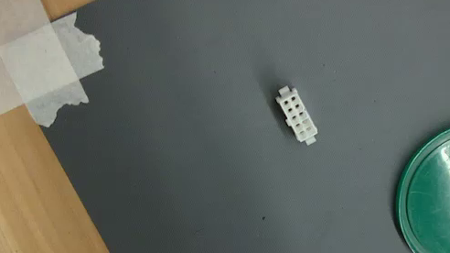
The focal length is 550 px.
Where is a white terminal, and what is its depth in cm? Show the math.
Pixel: (298, 120)
Edge pixels: (281, 88), (310, 143)
Size in pixels = √((310 − 281)² + (143 − 88)²) = 62 px
Actual size ≈ 3.3 cm
Depth = focal length × actual size / size in pixels = 550 × 3.3 / 62 = 29.3 cm
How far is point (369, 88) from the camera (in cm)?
29.1
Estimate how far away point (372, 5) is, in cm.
28.6
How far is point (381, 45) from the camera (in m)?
0.288
